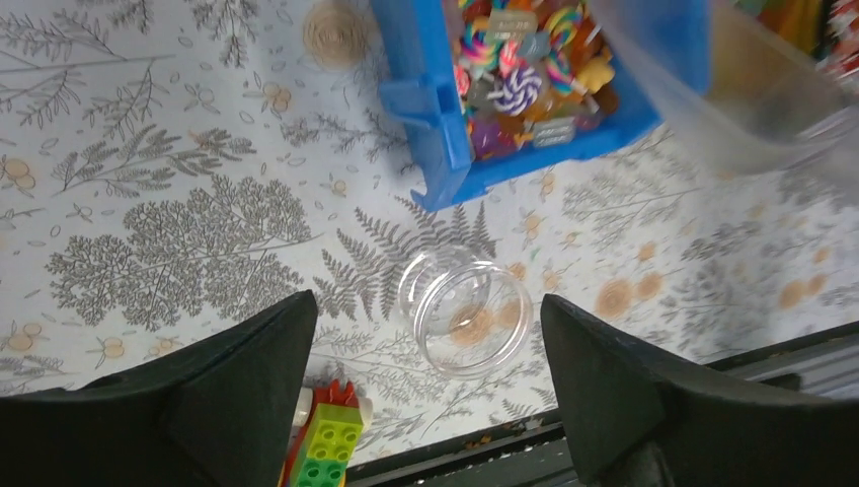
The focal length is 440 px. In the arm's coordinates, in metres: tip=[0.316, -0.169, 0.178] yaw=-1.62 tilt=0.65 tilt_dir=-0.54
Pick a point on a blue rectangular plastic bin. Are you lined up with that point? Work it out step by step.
Blue rectangular plastic bin: pixel (426, 112)
Spot straight below the gripper: (345, 205)
Gap right in the picture ≈ 0.024 m
Gap up in the picture ≈ 0.062 m
Picture right, in the arm's axes = (cos(yaw), sin(yaw)) = (cos(-1.62), sin(-1.62)) = (-0.049, -0.999)
Picture up, in the arm's axes = (-sin(yaw), cos(yaw)) = (0.999, -0.049)
Move = gap right * picture right + gap up * picture up = 0.024 * (-0.049, -0.999) + 0.062 * (0.999, -0.049) = (0.061, -0.027) m
Target = tip + move = (0.316, -0.169) + (0.061, -0.027) = (0.377, -0.196) m
Distance to move = sqrt(0.061^2 + (-0.027)^2) = 0.067 m
Lined up (within 0.02 m)? 0.067 >= 0.02, so no
